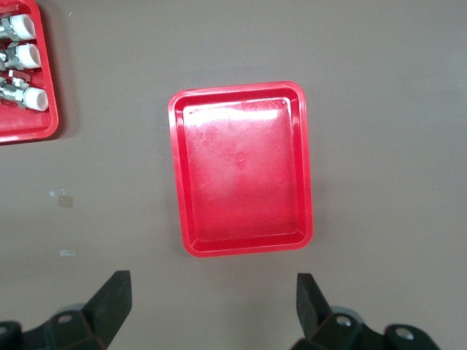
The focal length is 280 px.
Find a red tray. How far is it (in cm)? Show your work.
Location: (238, 136)
Endpoints: (235, 86), (250, 252)
Apparent size = √((250 − 235)² + (252 − 86)²) = 167 px
True size ≈ 32.8 cm
Distance from the camera = focal length × true size ÷ apparent size = 280 × 32.8 ÷ 167 = 55.0 cm
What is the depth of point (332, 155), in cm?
57.6
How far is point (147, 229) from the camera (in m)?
0.596
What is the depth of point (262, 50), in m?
0.552
